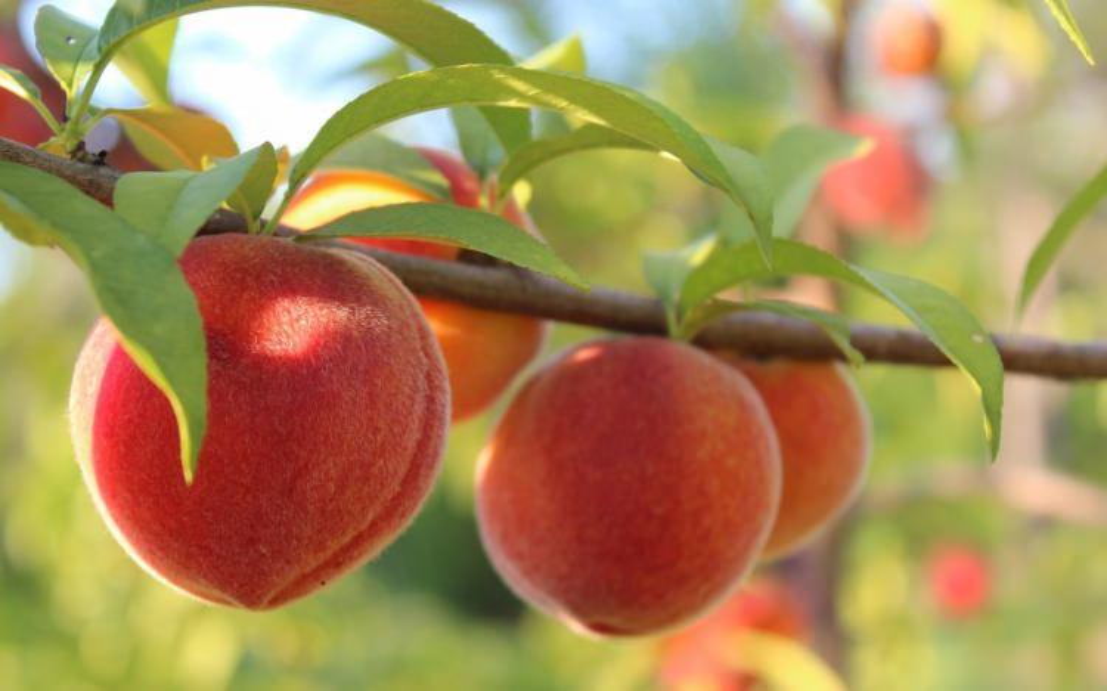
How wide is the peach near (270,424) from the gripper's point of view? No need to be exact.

6 cm

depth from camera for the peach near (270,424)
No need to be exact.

32 cm

